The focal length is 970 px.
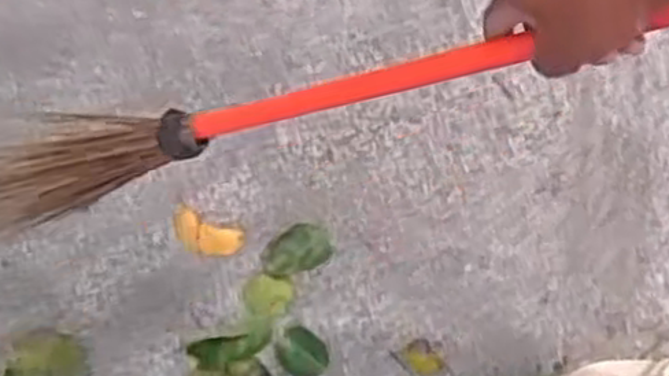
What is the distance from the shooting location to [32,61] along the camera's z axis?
1452 millimetres

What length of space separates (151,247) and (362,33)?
0.434 m

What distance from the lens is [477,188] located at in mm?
1335

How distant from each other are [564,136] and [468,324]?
0.982 ft

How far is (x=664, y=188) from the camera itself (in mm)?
1299

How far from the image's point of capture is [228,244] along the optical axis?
4.415ft

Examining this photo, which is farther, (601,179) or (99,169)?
(601,179)

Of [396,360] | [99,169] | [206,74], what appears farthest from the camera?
[206,74]

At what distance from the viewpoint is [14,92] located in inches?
56.76

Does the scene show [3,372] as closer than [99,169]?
No

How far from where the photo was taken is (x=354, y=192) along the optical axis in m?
1.349

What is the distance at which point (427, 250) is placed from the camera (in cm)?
131.9

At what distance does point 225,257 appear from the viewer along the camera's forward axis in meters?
1.342

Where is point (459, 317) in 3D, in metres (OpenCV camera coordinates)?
(0.166, 0.171, 1.283)

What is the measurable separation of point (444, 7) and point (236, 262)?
481mm

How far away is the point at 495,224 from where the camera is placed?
51.87 inches

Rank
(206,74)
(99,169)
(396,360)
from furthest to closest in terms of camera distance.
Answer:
1. (206,74)
2. (396,360)
3. (99,169)

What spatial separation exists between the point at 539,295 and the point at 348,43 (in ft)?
1.516

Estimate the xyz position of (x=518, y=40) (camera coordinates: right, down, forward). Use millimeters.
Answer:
(121, -97, 627)

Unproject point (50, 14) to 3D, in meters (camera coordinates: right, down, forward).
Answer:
(-0.429, -0.263, 1.476)

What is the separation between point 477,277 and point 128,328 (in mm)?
475

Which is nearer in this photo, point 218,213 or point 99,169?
point 99,169

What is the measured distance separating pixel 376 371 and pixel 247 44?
0.515 metres
